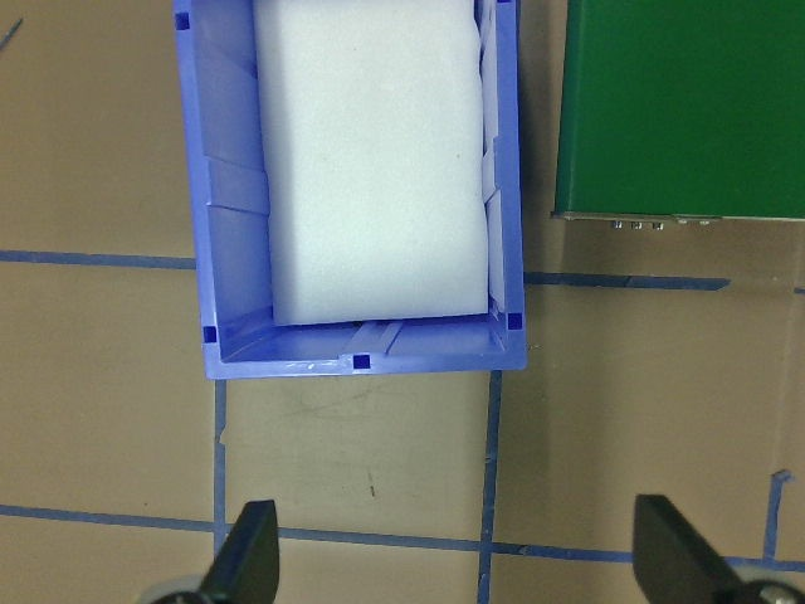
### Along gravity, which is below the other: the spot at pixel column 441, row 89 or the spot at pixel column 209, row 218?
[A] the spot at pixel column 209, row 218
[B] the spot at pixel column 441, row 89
[B]

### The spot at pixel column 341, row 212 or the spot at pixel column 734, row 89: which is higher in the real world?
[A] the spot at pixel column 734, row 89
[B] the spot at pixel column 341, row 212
[A]

